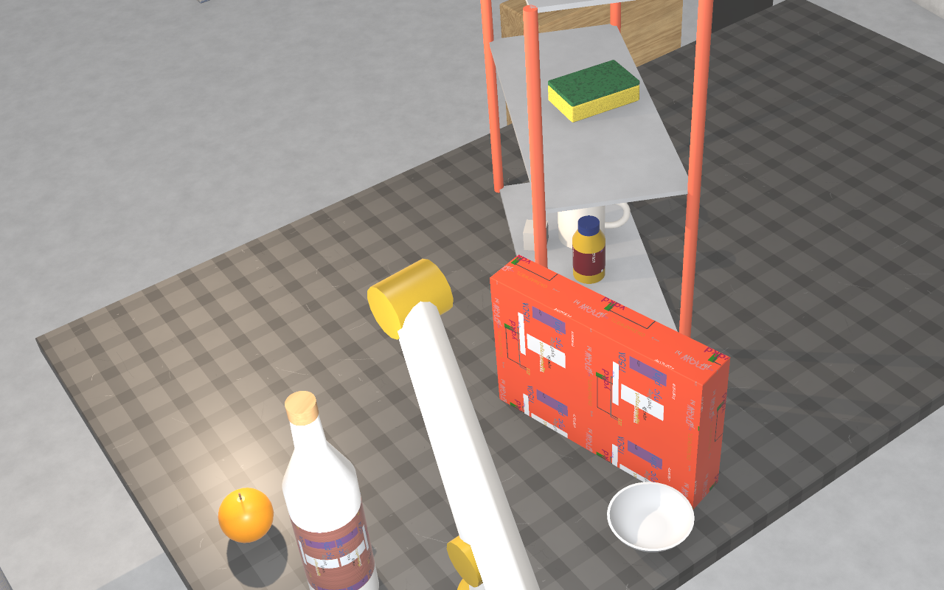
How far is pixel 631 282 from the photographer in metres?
1.667

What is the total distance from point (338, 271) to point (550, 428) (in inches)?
17.54

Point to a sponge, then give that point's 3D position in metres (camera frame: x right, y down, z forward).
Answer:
(593,91), at (0.155, -0.261, 1.513)

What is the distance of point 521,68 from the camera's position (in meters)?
1.627

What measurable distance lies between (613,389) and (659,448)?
86 millimetres

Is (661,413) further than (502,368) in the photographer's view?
No

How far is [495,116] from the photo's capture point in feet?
5.806

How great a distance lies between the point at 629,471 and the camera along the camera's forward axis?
141.2 centimetres

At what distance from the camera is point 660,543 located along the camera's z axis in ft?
4.365

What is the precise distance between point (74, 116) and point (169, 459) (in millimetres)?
2705

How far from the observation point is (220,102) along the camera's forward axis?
3.901 m

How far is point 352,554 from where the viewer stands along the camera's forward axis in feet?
4.042

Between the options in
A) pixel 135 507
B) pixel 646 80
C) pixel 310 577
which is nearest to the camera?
pixel 310 577

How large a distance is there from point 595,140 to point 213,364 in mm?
598

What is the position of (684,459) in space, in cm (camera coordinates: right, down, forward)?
(23.8, 18.4, 132.4)

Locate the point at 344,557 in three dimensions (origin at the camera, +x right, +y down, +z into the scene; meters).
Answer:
(-0.133, 0.272, 1.227)

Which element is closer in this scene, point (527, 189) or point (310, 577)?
point (310, 577)

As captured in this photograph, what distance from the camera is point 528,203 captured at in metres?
1.825
